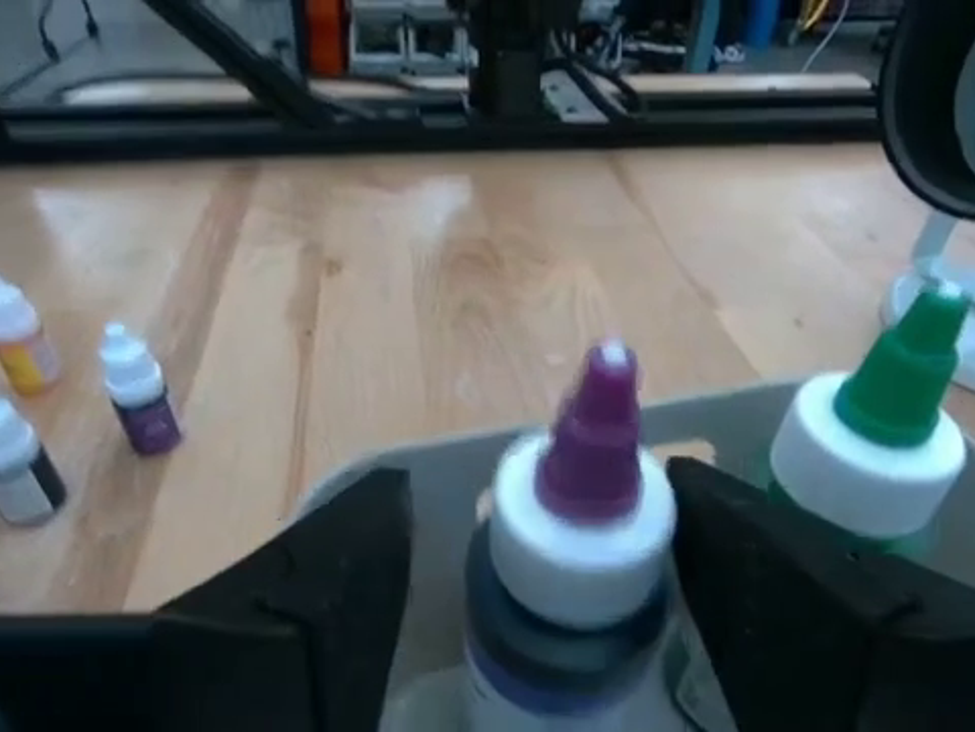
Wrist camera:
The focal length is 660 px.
Operator: If you stood behind the lens, would the green-tipped bottle located at (870, 448) be on your right compared to the dark food-coloring bottle located at (135, 375)?
Robot: Yes.
Operator: Suppose the picture is spun 180°: on which side of the dark food-coloring bottle located at (135, 375) does the green-tipped bottle located at (870, 448) land, left or right?
Robot: Left.
Operator: If the dark food-coloring bottle located at (135, 375) gets picked up only if it is not farther from the camera than the green-tipped bottle located at (870, 448), does the dark food-coloring bottle located at (135, 375) get picked up?
Robot: No.
